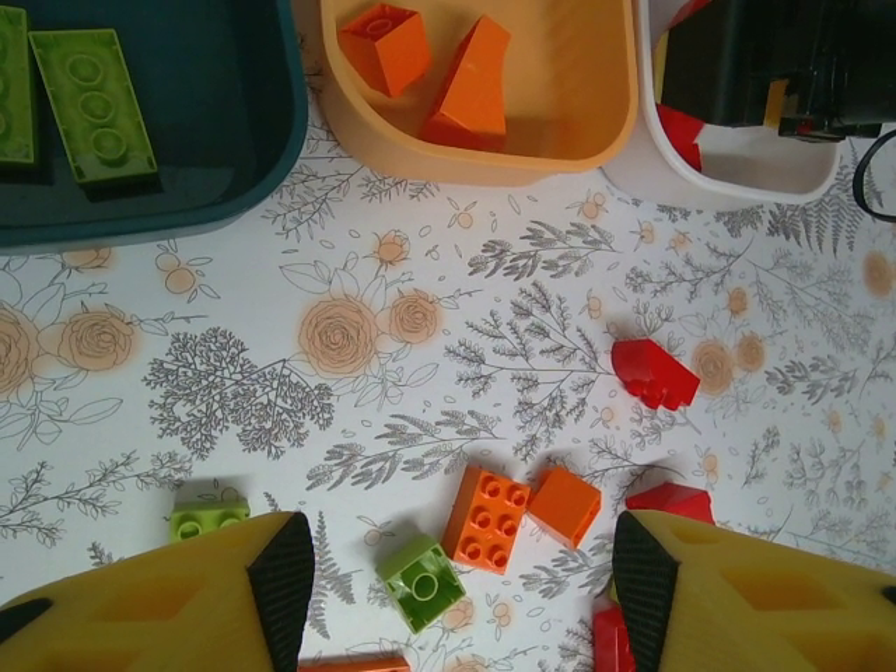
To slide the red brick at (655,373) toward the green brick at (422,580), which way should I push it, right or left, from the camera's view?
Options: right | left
left
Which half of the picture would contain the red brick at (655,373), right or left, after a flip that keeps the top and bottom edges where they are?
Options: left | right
left
